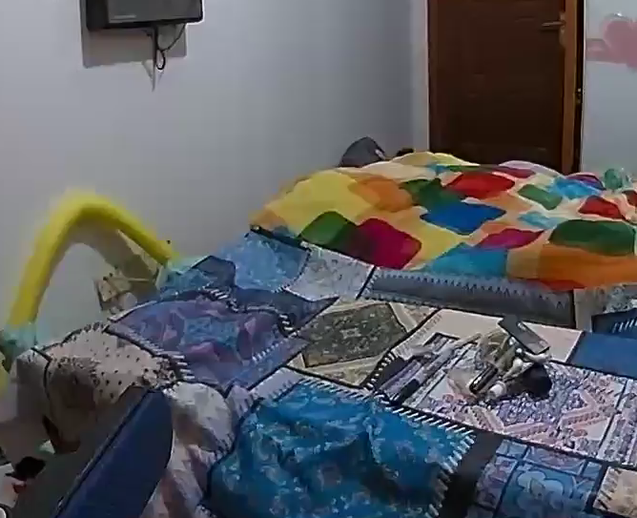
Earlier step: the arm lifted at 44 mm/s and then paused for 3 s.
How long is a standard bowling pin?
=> A standard ten-pin bowling pin is about 38 cm (15 inches) tall.
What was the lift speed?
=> 44 mm/s
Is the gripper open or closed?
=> Can't tell, no gripper clearly visible
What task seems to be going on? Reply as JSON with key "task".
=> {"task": "unclear, possibly tidying small items off a patchwork cover"}
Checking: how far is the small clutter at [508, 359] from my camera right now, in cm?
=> 69
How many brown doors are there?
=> One
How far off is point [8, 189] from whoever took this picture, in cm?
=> 132
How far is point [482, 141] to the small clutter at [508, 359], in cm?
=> 274
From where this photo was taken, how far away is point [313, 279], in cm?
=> 115
